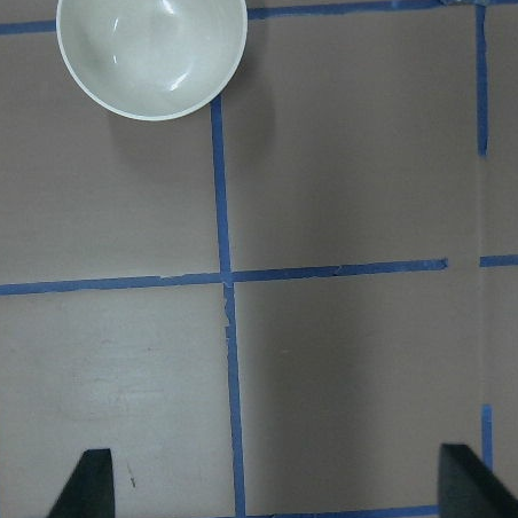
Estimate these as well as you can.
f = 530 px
**Question:** How should I move — left/right, up/down — so the gripper aims at the bowl near (152, 53)? I need it in centimetres. Roughly is fine. Use signs: + is right and down.
**Answer:** -9, -21

**Question:** How much more must the gripper move forward for its fingers to be level with the bowl near (152, 53)? I need it in centimetres. Roughly is fine.
**Answer:** 34

